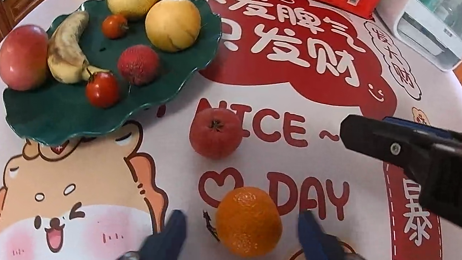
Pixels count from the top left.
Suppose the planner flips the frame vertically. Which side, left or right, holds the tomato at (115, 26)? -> left
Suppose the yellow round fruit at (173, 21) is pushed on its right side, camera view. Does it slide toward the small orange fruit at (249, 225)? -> no
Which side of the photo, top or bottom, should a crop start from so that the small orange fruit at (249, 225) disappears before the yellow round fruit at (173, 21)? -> bottom
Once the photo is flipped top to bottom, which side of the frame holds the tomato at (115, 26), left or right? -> left
